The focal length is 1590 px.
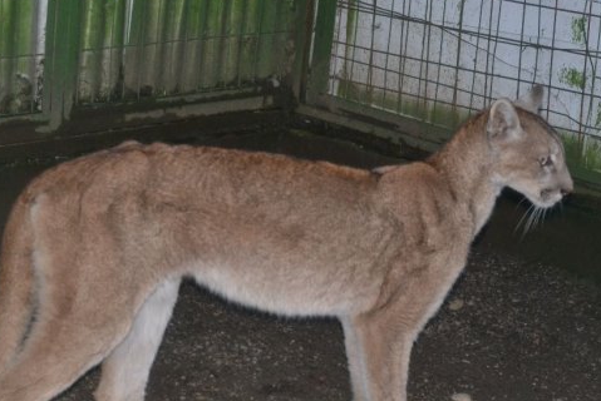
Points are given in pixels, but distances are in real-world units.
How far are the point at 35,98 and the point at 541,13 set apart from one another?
8.73 feet

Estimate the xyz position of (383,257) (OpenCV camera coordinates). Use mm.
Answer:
(322, 222, 6214)

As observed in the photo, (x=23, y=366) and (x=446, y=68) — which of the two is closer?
(x=23, y=366)

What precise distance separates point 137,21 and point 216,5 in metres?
0.52

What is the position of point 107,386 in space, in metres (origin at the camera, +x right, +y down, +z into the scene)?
(-0.77, 0.74, 6.31)

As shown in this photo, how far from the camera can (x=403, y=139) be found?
8877 mm

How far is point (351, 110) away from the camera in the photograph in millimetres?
9111

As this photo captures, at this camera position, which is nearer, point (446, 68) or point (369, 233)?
point (369, 233)

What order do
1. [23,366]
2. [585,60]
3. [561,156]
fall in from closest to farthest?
1. [23,366]
2. [561,156]
3. [585,60]

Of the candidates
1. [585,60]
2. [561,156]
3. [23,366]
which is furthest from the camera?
[585,60]

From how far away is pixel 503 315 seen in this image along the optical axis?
313 inches

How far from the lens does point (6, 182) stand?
825 centimetres

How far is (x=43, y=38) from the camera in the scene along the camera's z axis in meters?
8.21

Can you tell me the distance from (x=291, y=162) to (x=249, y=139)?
301 cm

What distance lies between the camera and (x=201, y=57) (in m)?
8.86

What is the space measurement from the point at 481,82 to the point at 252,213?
2.93 metres

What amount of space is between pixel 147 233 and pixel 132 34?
297 centimetres

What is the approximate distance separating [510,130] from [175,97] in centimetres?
277

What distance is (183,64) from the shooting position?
346 inches

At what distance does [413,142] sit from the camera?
29.0ft

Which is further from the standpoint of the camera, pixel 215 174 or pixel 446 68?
pixel 446 68

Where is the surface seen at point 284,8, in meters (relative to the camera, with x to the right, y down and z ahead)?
(-0.09, -1.10, 9.13)

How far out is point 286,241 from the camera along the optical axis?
607 centimetres
